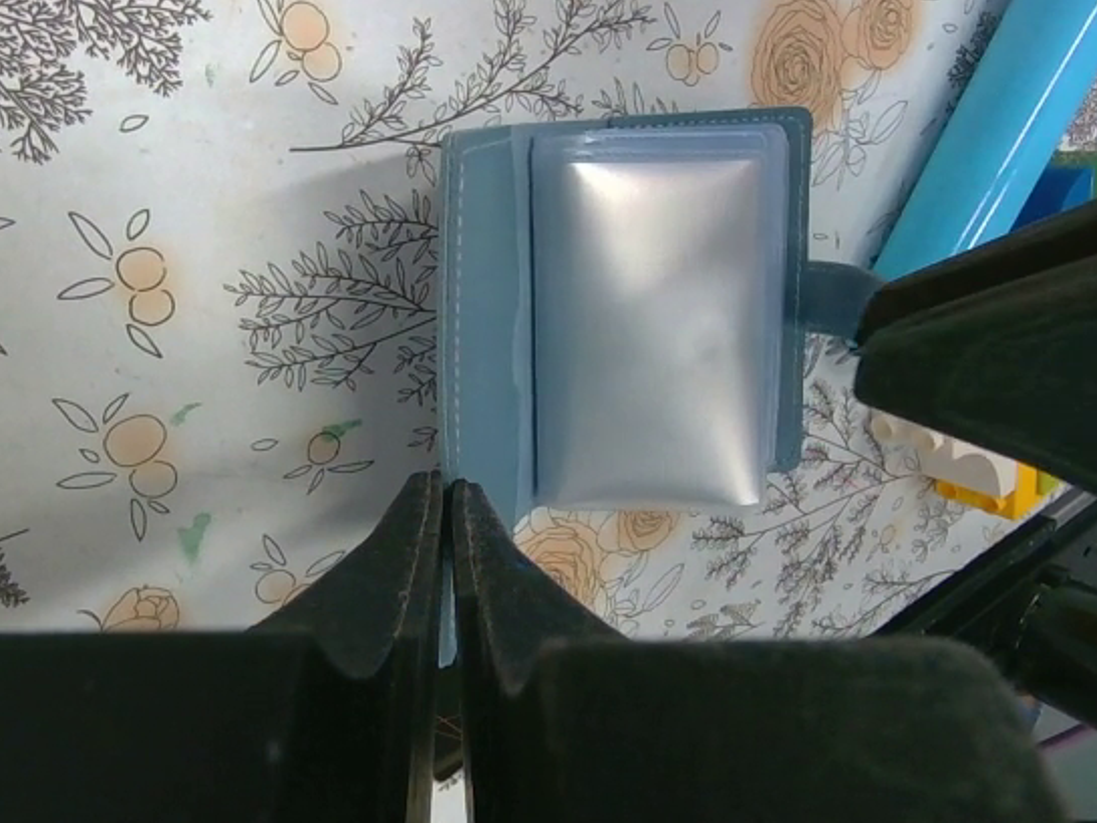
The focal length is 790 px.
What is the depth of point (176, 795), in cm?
3.0
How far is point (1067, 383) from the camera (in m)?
0.116
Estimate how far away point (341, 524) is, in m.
0.199
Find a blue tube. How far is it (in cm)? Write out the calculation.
Position in the image: (1049, 47)
Opposite edges: (970, 80), (1063, 128)
Span in the image = √((1063 - 970)² + (128 - 80)²) = 105 px
Physical span ≈ 3.2 cm
Depth = focal length × physical span / span in the image = 790 × 3.2 / 105 = 24.1 cm
